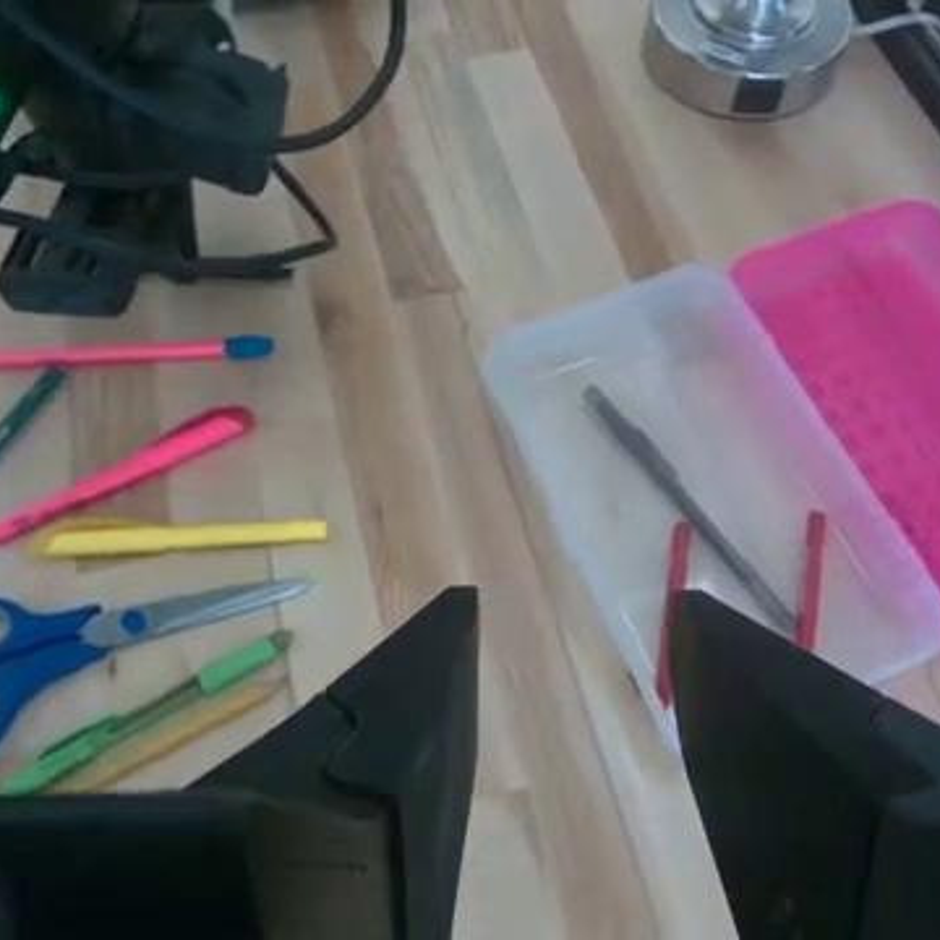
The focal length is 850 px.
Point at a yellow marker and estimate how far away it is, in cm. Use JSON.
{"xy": [108, 536], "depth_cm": 39.8}
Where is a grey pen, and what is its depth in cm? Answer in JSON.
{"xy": [635, 442], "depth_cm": 42.5}
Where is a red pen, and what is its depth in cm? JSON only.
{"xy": [218, 426], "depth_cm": 42.3}
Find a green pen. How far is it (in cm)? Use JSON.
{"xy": [251, 656], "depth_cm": 37.6}
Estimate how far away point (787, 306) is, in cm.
46.5
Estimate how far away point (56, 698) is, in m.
0.374
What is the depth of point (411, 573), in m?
0.401
